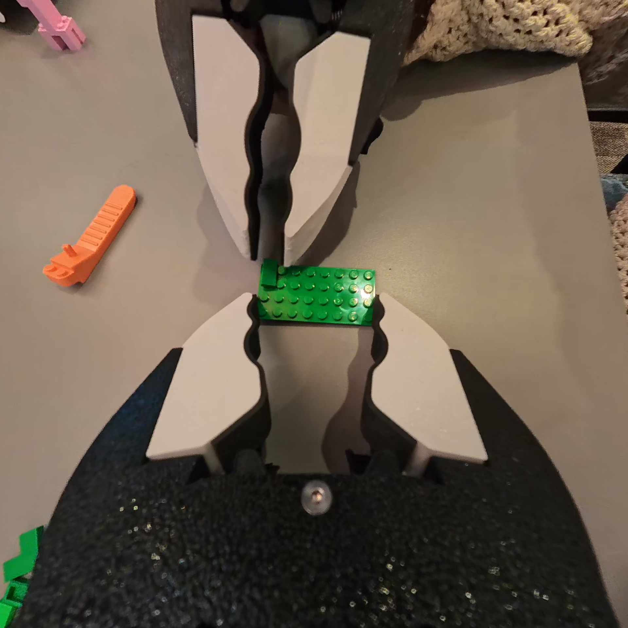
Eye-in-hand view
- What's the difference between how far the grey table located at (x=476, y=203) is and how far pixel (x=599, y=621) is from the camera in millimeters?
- Approx. 120 mm.
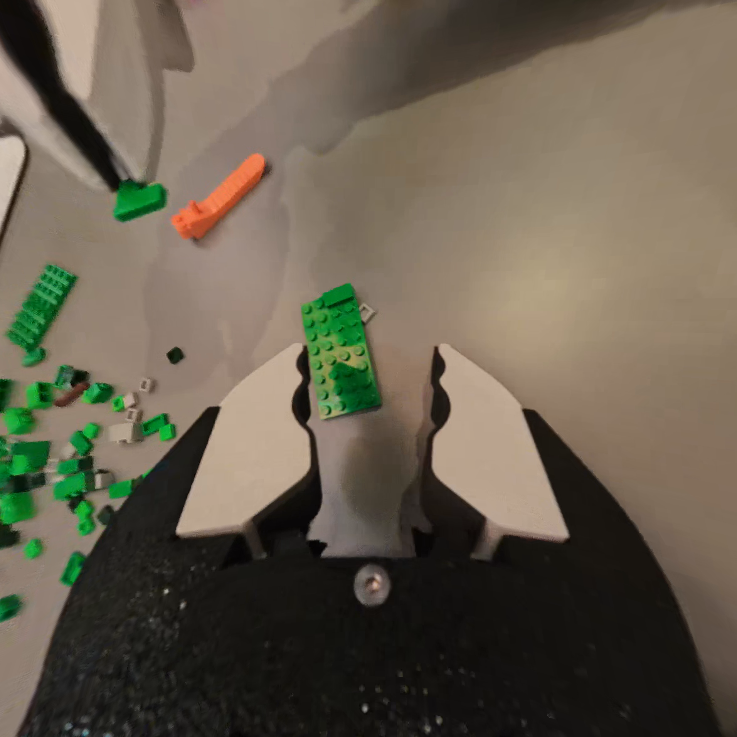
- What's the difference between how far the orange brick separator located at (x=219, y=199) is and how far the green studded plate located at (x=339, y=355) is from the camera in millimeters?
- Approx. 42 mm.
